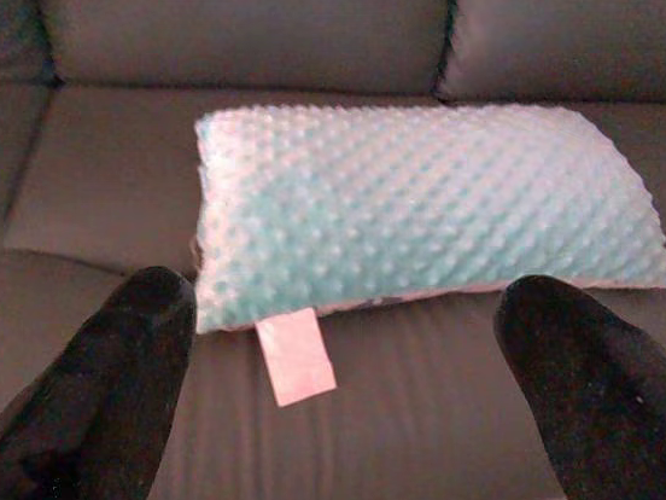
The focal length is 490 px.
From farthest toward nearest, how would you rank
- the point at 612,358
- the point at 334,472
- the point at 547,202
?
the point at 547,202, the point at 334,472, the point at 612,358

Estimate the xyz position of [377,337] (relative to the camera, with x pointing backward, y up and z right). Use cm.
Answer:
(-40.8, -7.4, 3.7)

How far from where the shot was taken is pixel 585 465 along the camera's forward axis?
0.242 feet

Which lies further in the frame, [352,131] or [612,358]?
[352,131]

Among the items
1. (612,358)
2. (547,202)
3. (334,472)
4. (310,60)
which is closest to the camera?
(612,358)

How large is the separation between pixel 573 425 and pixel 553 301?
0.022 metres

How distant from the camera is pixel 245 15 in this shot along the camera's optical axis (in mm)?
607

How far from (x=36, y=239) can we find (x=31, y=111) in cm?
21.1

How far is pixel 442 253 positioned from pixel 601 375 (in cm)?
33.7

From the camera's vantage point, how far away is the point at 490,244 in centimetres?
41.1

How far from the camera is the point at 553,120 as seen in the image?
50.5 cm

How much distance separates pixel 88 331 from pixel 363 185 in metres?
0.346

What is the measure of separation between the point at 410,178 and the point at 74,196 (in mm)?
339

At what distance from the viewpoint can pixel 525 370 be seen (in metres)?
0.092

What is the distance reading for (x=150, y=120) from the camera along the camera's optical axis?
1.925 feet

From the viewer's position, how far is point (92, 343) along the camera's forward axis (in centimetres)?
6.9

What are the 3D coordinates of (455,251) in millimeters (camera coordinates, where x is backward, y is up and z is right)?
(-406, -2, 101)

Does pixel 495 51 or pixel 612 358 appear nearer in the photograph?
pixel 612 358

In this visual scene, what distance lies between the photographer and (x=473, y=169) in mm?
434

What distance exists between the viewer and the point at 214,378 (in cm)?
37.0

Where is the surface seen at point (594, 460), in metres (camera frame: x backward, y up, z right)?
(-0.072, -0.031, 0.039)

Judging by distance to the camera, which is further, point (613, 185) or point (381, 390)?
point (613, 185)

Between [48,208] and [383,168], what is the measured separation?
1.094 feet
